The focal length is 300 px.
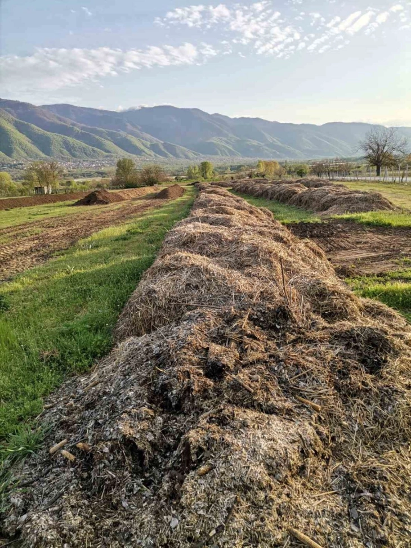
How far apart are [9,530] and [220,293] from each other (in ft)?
10.7

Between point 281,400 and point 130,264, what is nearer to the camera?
point 281,400

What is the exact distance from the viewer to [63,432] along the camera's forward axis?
108 inches

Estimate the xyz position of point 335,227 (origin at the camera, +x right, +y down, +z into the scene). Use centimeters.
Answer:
(582, -207, 1341)

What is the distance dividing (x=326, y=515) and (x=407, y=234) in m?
11.9

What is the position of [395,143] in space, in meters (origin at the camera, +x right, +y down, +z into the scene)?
(30.52, -21.03, 48.22)

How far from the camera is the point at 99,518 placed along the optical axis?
2051 millimetres

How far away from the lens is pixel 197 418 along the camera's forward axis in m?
2.54

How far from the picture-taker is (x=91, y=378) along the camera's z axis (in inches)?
140

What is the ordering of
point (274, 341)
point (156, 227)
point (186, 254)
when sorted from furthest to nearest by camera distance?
1. point (156, 227)
2. point (186, 254)
3. point (274, 341)

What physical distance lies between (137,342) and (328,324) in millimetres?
2358

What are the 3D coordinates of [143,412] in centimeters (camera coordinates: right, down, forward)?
(-54, 120, 259)

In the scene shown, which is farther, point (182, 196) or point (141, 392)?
point (182, 196)

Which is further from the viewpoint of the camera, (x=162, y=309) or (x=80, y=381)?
(x=162, y=309)

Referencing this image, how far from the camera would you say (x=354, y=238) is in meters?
11.3

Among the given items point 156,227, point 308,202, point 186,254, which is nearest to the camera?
point 186,254

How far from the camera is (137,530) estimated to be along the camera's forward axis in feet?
6.40

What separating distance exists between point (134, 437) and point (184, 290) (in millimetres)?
2646

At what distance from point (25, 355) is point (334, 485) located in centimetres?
413

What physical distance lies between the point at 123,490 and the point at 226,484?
2.49 feet

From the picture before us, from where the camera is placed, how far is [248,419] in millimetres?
2428

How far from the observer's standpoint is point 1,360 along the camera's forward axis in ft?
14.0

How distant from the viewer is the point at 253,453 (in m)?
2.16
